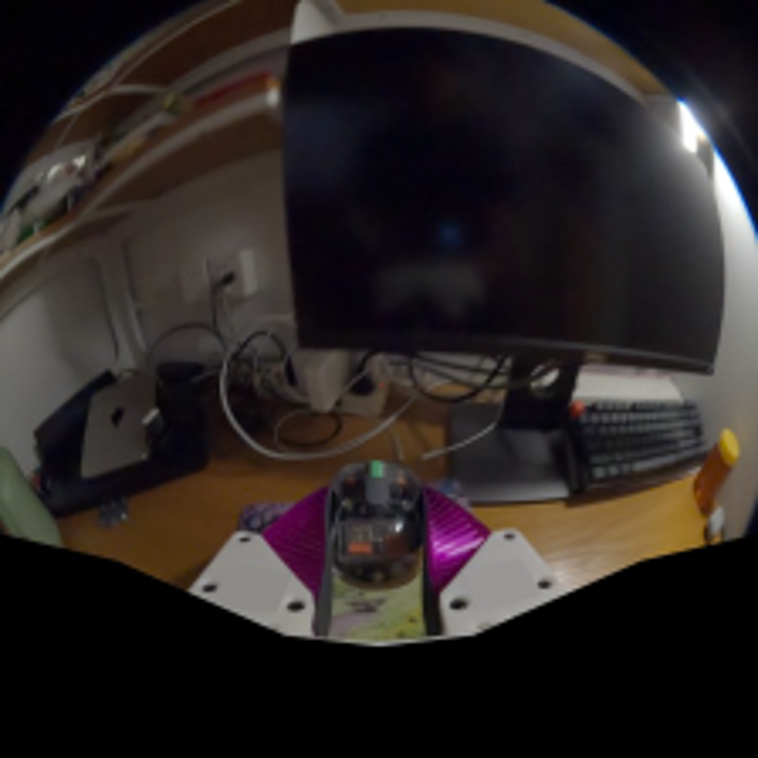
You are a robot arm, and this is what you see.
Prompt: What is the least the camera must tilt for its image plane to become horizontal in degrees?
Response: 58

